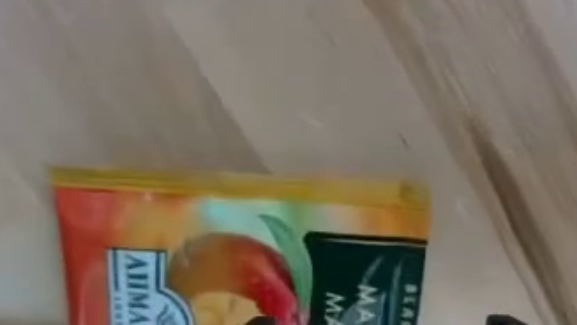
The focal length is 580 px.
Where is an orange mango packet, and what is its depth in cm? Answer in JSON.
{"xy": [196, 251], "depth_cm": 11.7}
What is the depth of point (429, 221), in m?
0.118
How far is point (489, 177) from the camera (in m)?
0.115
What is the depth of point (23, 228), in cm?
11.9
